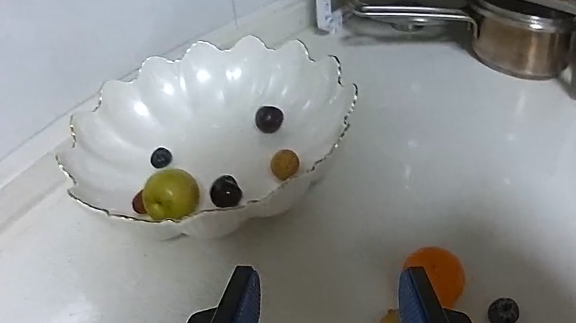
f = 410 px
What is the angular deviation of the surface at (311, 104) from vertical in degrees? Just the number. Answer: 44
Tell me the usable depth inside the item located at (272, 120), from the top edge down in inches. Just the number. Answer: 2.3
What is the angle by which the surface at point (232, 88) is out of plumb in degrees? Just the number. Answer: 46
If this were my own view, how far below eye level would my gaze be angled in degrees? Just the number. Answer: 41
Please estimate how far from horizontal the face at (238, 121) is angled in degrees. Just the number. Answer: 5
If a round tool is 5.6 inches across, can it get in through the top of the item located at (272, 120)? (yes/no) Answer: Yes
